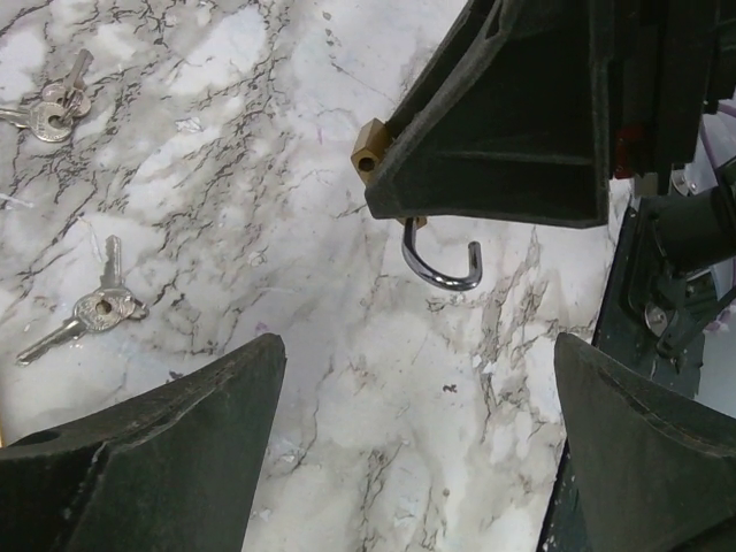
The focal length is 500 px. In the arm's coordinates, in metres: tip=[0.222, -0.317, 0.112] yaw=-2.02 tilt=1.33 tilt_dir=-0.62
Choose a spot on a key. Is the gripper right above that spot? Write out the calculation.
Key: pixel (39, 117)
Where the gripper would land: (298, 396)
Offset right in the image ≈ -0.118 m
Offset up in the image ≈ 0.094 m
Image right, in the arm's axes = (cos(yaw), sin(yaw)) = (cos(-2.02), sin(-2.02)) = (-0.434, -0.901)
Image up, in the arm's axes = (-sin(yaw), cos(yaw)) = (0.901, -0.434)
Move = offset right · image right + offset up · image up = -0.118 · (-0.434, -0.901) + 0.094 · (0.901, -0.434) = (0.136, 0.066) m
New position = tip + move = (0.222, -0.317) + (0.136, 0.066) = (0.358, -0.251) m
Length of the move = √(0.136² + 0.066²) = 0.151 m
Lined up (within 0.02 m)? 0.151 ≥ 0.02, so no
